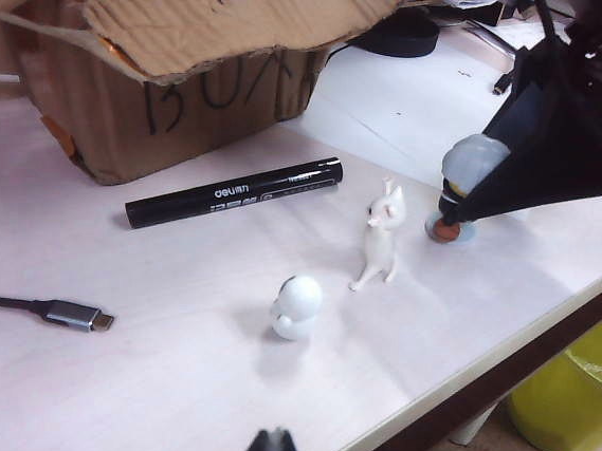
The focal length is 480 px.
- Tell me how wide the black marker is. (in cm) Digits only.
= 1.8
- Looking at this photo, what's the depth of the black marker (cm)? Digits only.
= 29.7
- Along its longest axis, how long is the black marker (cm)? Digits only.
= 14.0
